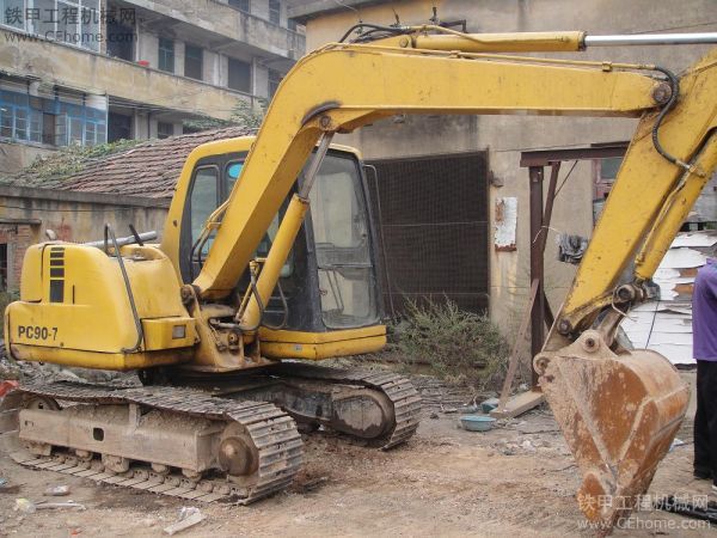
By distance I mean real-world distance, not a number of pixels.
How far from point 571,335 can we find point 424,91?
1829mm

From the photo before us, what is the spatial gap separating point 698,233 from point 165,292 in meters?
6.13

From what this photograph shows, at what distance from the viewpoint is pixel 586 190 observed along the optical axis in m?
9.83

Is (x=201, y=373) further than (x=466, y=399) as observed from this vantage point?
No

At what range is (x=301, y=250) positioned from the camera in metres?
6.10

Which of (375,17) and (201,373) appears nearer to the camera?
(201,373)

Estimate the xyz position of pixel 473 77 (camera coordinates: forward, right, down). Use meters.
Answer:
(4.77, 0.72, -1.19)

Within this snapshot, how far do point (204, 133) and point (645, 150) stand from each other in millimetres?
14178

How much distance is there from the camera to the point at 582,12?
992 cm

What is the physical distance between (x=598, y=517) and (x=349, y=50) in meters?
3.34

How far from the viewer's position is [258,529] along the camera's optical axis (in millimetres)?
4809

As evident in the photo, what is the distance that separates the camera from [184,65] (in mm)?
32969

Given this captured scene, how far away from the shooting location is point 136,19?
99.8 ft

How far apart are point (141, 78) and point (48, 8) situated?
4644 millimetres

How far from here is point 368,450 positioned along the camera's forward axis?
6.68m

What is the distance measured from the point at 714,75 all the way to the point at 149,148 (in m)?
15.4

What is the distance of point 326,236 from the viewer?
20.9 feet

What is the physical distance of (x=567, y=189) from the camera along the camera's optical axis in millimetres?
9961

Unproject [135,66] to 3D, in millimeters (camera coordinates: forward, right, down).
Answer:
(29078, -8452, -7682)

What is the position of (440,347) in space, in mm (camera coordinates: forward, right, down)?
(10047, 1073, 1026)

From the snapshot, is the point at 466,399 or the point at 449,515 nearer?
the point at 449,515

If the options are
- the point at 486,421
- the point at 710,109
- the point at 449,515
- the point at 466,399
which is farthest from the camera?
the point at 466,399

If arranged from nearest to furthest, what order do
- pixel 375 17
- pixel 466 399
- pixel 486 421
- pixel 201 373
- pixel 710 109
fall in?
pixel 710 109, pixel 201 373, pixel 486 421, pixel 466 399, pixel 375 17
